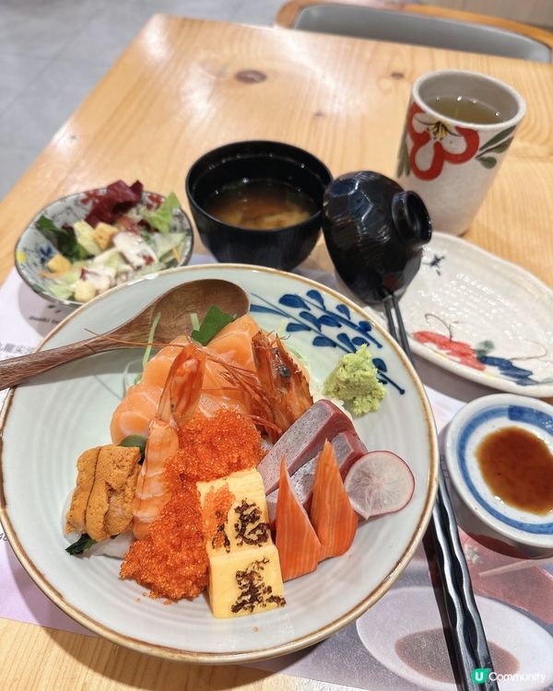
what's the real distance the miso soup bowl at (252,170) to the blue and white ceramic dish at (68,215)
[centimeters] Round it. 12 centimetres
what's the real distance the raw prawn at (166,434) to the salad bowl at (111,259)
[centimeters] Round it. 16 centimetres
what's the real distance the salad greens at (111,241) to point (191,321)
[centimeters] Round it. 10 centimetres
what's the real distance point (170,240) to the ceramic tea cup at (456,142)
[centimeters] Round it. 20 centimetres
what's the real distance point (273,117) to point (446,390)
[centimeters] Round it. 31 centimetres
If I'm looking through this camera, how far away is the salad greens at (111,241) in centimeters? Round it. Estimated at 47 centimetres.
Can you tell me which is farther away, the salad bowl at (111,259) or the raw prawn at (166,434)? The salad bowl is further.
